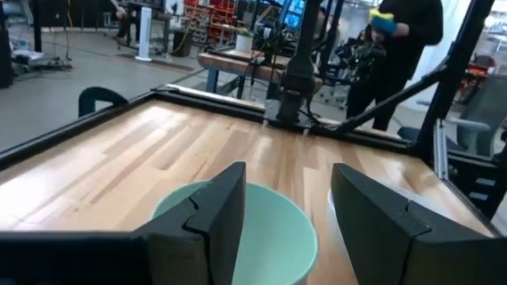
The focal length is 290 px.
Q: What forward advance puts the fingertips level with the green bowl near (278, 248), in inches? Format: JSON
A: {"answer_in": 5.3}
